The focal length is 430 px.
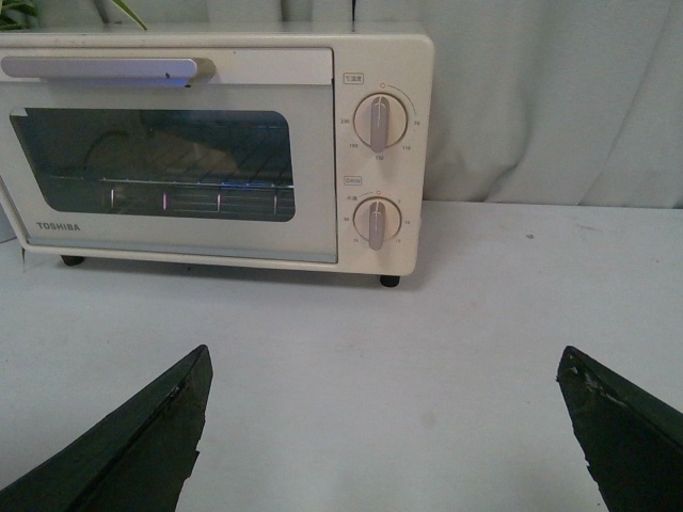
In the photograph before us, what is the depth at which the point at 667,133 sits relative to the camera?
461 millimetres

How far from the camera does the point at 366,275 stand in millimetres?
396

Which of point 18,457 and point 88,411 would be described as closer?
point 18,457

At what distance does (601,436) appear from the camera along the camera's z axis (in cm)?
8.4

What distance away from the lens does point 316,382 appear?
0.287 m

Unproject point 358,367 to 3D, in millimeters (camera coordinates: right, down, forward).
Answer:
(11, 75, 299)

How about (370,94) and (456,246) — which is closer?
(370,94)

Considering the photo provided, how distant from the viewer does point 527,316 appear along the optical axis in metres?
0.348

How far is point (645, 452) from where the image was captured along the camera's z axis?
0.074 m

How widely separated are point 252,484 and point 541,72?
0.457 meters

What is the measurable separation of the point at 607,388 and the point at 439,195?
46.8 centimetres

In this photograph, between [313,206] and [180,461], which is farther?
[313,206]

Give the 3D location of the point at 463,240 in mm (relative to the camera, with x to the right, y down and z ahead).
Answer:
(130, -22, 454)

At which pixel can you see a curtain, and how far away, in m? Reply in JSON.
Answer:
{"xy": [555, 96], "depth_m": 0.448}

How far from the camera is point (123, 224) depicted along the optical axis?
0.357 m

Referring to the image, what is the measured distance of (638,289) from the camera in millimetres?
382

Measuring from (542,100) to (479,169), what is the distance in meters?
0.096

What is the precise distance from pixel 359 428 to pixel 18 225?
340mm
